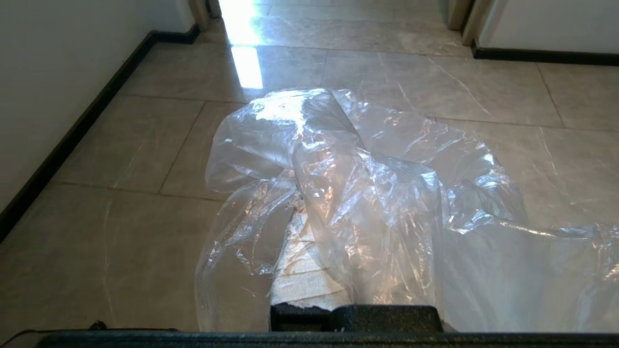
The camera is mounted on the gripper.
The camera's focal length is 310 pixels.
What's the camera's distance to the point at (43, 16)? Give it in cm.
89.9

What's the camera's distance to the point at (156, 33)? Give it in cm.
136.5

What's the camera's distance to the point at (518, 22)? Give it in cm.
111.7

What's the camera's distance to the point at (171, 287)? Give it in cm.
74.7

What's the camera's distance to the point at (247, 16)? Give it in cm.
149.1

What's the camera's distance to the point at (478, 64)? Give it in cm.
121.8

